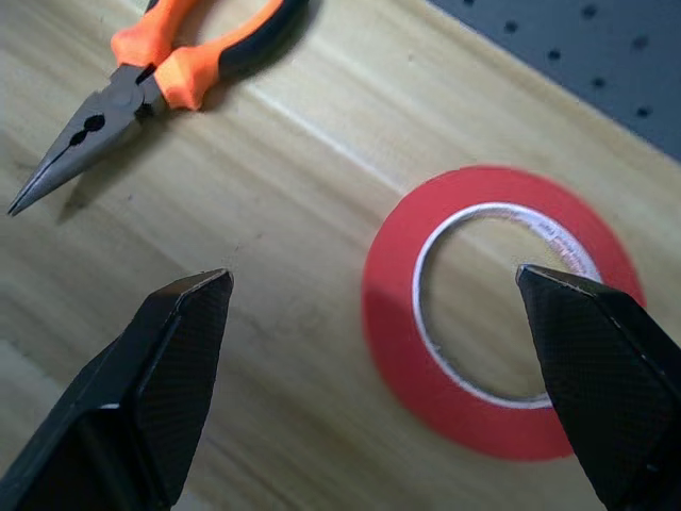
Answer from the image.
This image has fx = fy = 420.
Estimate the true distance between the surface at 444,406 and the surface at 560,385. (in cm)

roughly 6.6 cm

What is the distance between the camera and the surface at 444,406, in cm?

Roughly 14.4 cm.

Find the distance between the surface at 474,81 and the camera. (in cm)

The depth is 19.2 cm.

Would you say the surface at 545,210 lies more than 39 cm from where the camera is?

No

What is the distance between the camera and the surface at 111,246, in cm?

Close to 15.6 cm.

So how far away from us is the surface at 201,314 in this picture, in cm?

Around 8.1 cm.

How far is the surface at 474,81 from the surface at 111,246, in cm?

About 17.1 cm.

